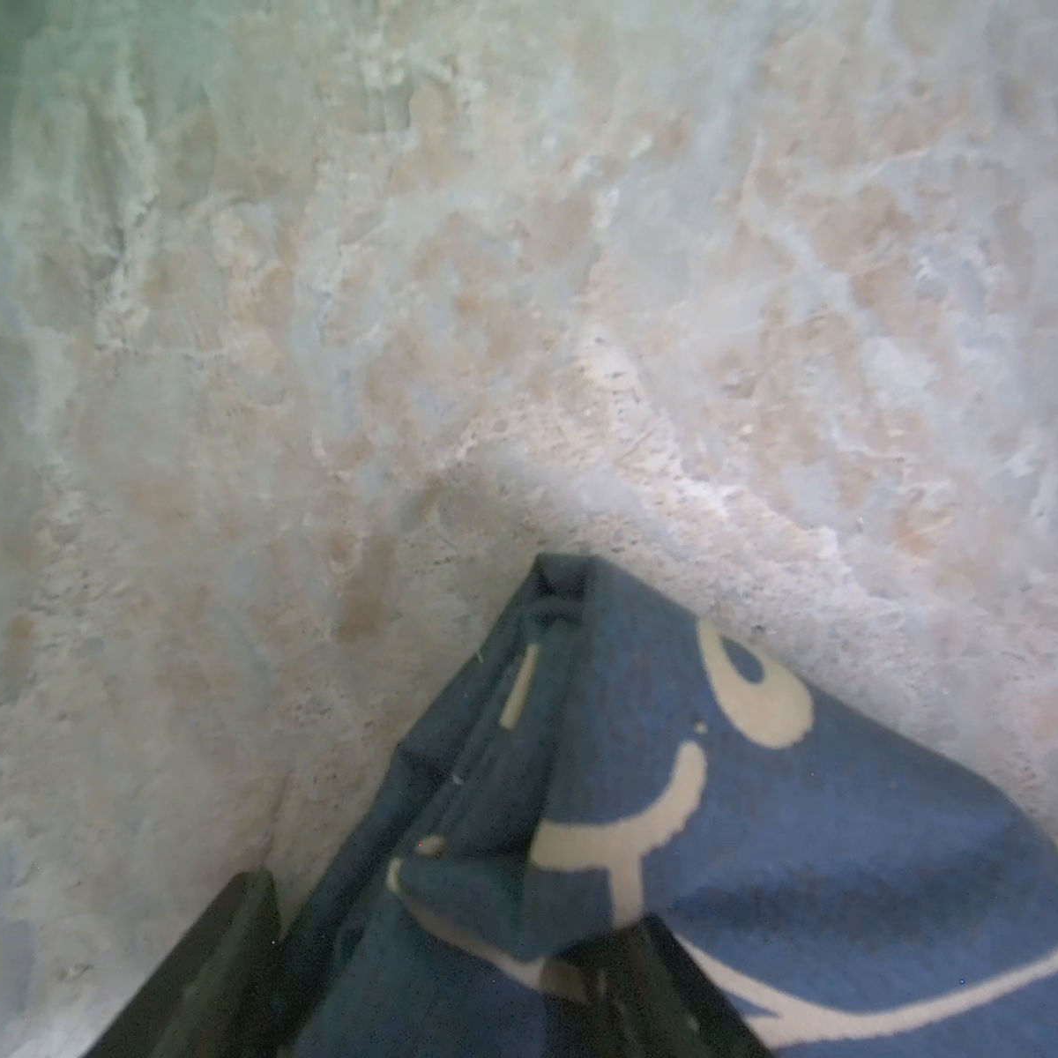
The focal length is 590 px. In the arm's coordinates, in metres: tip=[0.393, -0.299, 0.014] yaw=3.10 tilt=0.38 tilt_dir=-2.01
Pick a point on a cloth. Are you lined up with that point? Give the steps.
Cloth: pixel (521, 865)
Spot straight below the gripper: (441, 873)
Error right in the image ≈ 0.007 m
Error up in the image ≈ 0.012 m
Image right, in the arm's axes = (cos(yaw), sin(yaw)) = (cos(3.10), sin(3.10)) = (-0.999, 0.042)
Image up, in the arm's axes = (-sin(yaw), cos(yaw)) = (-0.042, -0.999)
Move = error right · image right + error up · image up = 0.007 · (-0.999, 0.042) + 0.012 · (-0.042, -0.999) = (-0.007, -0.012) m
New position = tip + move = (0.393, -0.299) + (-0.007, -0.012) = (0.386, -0.311) m
Length of the move = √((-0.007)² + (-0.012)²) = 0.014 m
Lined up (within 0.02 m)? 0.014 < 0.02, so yes
